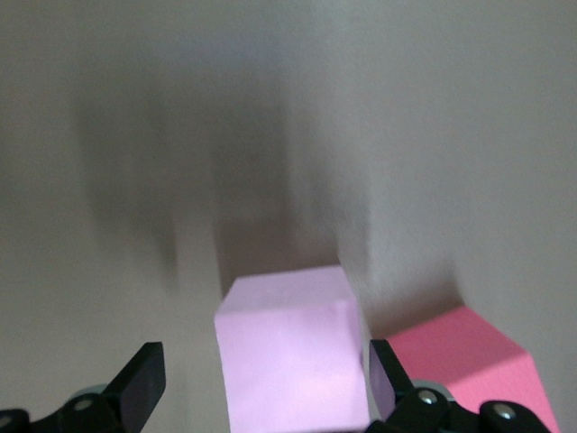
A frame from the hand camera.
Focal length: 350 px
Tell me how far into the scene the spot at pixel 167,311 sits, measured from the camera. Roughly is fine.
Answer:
~21 cm.
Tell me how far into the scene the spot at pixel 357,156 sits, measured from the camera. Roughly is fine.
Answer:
~20 cm.
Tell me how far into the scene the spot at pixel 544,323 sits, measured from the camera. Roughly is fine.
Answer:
~21 cm.
